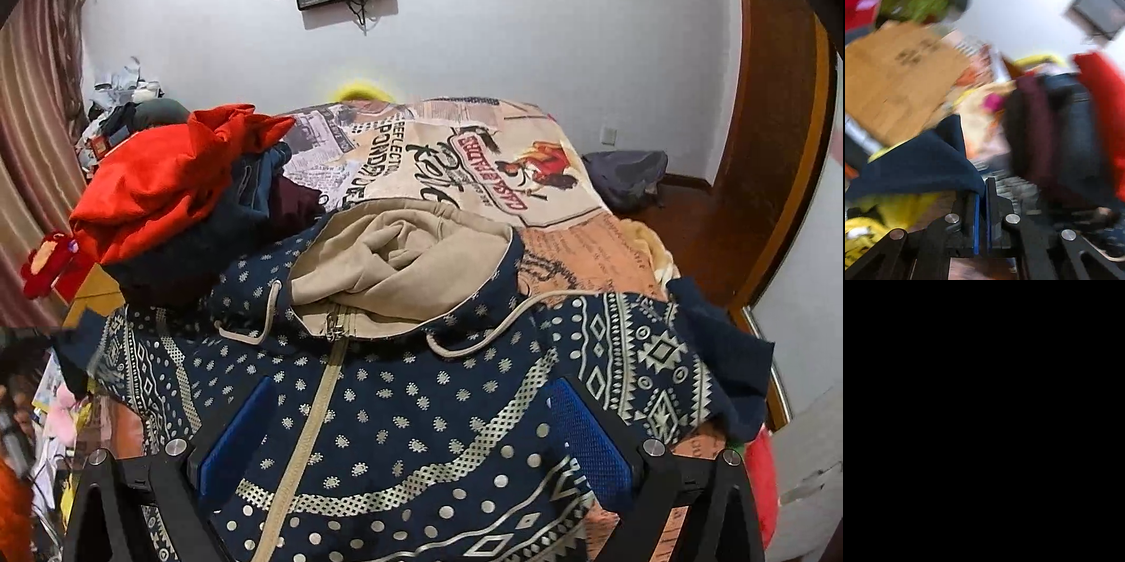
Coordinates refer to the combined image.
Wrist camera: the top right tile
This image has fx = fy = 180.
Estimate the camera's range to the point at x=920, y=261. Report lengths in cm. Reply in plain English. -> The distance from the camera to the point at x=920, y=261 is 4.8 cm.
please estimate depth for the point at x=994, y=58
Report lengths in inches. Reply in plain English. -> The distance from the camera to the point at x=994, y=58 is 33.1 in.
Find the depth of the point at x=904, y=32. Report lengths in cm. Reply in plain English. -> The point at x=904, y=32 sits 53.8 cm from the camera.
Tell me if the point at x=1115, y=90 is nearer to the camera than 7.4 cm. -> No.
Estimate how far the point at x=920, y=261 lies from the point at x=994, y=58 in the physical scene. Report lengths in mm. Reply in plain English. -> Measured point to point, the point at x=994, y=58 and the point at x=920, y=261 are 918 mm apart.
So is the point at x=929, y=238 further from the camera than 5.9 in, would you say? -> No.
